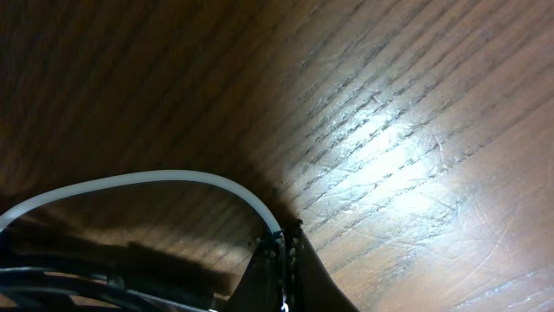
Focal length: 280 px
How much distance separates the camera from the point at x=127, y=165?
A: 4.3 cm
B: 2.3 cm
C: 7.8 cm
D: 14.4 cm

C: 7.8 cm

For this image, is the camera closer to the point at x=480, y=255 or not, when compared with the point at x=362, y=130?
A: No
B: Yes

A: No

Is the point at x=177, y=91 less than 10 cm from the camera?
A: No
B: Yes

B: Yes

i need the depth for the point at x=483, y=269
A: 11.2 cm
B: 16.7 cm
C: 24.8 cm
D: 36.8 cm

A: 11.2 cm

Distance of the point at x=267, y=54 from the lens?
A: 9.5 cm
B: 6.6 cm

B: 6.6 cm

